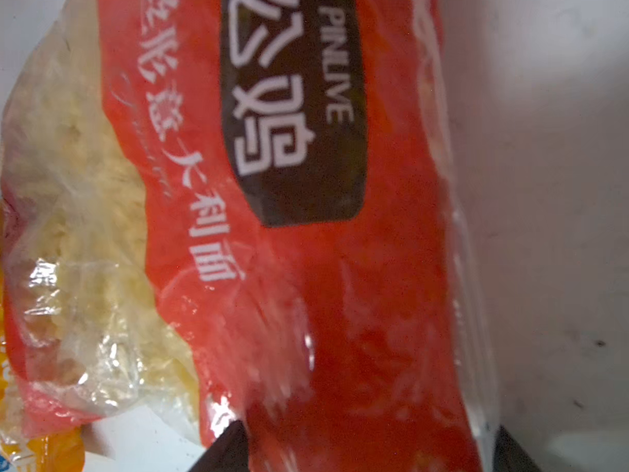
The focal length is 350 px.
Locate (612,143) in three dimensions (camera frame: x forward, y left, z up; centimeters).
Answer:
(6.6, -6.4, 1.9)

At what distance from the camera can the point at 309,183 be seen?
0.07 m

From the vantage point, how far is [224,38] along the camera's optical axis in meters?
0.07

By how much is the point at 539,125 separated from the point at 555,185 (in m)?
0.01

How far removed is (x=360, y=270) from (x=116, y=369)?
4.52 inches

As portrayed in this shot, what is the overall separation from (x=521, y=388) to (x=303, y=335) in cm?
5.9

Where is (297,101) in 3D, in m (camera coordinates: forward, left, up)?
(0.065, 0.002, 0.023)

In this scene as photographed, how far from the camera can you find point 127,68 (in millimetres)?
87

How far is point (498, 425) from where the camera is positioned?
0.09 m

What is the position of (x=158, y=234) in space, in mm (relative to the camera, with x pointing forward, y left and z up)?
(93, 38, 0)

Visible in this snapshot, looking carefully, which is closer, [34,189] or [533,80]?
[533,80]

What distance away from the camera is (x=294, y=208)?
6.8cm

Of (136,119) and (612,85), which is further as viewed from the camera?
(136,119)

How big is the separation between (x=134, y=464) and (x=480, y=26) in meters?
0.28

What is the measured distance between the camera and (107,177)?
0.389ft

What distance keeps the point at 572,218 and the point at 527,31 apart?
0.04 m

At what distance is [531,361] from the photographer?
81mm

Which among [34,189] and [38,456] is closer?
[34,189]

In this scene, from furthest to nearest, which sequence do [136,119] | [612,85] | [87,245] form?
1. [87,245]
2. [136,119]
3. [612,85]

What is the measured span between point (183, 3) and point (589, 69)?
86mm

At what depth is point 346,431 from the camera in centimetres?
7.3

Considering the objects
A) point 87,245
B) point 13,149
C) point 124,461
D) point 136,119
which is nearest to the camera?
point 136,119

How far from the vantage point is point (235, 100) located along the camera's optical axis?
0.07m
